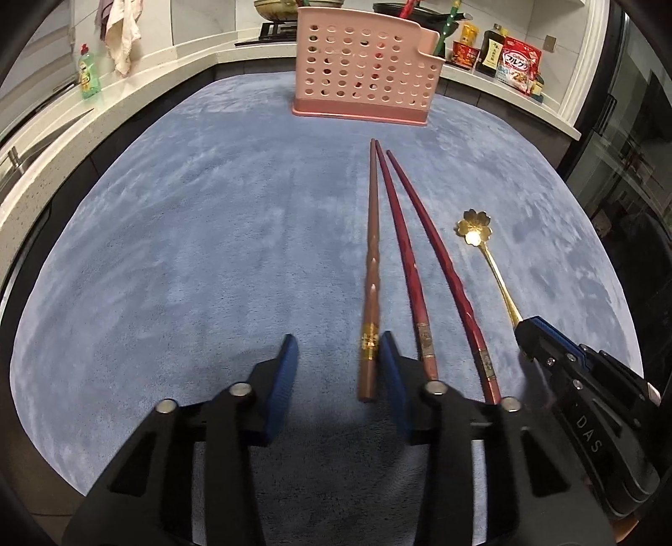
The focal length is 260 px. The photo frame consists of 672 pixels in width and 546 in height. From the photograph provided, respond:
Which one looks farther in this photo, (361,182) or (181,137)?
(181,137)

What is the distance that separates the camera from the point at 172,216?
0.163m

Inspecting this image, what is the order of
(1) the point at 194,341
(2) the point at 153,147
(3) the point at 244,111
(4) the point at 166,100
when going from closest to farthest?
(1) the point at 194,341 < (2) the point at 153,147 < (3) the point at 244,111 < (4) the point at 166,100

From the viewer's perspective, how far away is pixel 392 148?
24.4 cm

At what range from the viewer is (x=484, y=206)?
20.9 cm

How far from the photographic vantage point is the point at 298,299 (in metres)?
0.138

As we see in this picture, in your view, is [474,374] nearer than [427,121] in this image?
Yes

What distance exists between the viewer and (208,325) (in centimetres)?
12.3

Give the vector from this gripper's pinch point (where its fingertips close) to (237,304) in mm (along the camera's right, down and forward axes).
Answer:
(-54, -18, 1)

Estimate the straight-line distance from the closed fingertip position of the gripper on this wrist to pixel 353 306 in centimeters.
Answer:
2.1

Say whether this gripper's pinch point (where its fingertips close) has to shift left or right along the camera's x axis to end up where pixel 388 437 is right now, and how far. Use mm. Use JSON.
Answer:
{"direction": "right", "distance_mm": 25}

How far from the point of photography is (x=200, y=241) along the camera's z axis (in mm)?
152

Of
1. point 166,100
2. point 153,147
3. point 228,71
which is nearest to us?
point 153,147

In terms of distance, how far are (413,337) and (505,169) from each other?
0.940 ft

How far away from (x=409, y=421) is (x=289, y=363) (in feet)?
0.179

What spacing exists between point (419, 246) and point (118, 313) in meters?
0.203

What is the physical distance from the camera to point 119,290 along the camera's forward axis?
12.5 centimetres

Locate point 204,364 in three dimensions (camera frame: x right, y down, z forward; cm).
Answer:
(-6.6, 4.6, 11.1)

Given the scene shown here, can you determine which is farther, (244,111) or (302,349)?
(244,111)

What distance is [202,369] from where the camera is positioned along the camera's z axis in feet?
0.360

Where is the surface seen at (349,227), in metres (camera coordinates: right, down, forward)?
(0.008, -0.030, 0.171)

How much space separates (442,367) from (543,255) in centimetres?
16.4

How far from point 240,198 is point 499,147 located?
385mm

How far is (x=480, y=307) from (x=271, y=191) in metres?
0.169

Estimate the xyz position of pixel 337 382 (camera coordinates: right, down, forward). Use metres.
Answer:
(0.000, 0.052, 0.116)

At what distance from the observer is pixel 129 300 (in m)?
0.122

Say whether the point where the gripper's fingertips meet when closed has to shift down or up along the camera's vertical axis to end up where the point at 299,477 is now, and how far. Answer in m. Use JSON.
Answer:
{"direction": "down", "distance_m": 0.057}
